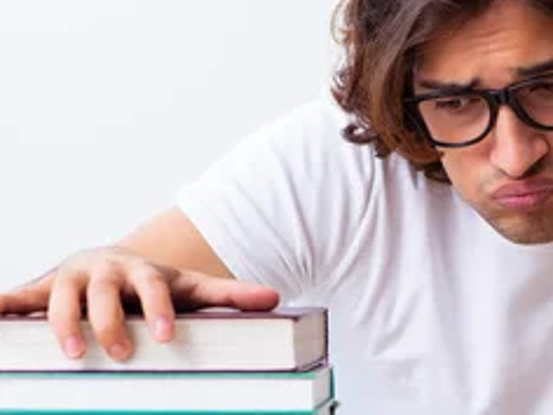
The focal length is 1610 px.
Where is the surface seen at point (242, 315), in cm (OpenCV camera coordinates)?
(-2, 7, 105)

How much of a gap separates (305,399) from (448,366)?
0.54m

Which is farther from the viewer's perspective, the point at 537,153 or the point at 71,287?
the point at 537,153

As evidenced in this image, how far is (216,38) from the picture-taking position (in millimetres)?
4145

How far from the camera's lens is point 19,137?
4.21 meters

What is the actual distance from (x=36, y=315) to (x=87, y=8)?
125 inches

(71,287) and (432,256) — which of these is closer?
(71,287)

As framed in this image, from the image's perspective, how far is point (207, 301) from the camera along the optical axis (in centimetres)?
112

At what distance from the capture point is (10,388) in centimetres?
108

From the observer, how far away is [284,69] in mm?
4124

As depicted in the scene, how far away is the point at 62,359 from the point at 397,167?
0.61 m

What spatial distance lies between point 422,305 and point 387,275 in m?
0.05

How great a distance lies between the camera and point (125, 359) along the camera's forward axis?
1066mm

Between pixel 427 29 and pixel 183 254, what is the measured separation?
1.12ft

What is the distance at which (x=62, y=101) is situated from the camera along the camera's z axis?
4.19 meters

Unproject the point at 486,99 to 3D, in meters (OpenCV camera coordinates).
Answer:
(0.18, -0.10, 1.41)

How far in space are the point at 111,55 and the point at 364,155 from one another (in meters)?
2.63

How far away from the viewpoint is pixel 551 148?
4.66ft

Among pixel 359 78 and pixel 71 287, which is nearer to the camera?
pixel 71 287

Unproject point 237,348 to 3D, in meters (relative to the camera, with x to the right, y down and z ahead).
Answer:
(-0.03, 0.09, 1.05)

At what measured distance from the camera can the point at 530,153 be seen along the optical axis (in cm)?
139
